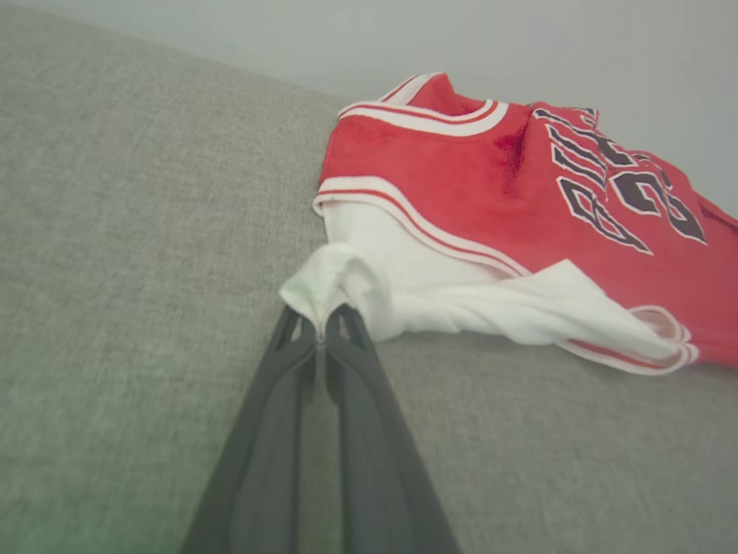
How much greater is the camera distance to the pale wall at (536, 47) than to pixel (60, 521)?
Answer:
29.9cm.
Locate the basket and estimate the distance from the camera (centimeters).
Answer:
I can't tell, because I don't see any basket.
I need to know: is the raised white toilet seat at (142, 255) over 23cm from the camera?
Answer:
I can't find the raised white toilet seat in this picture.
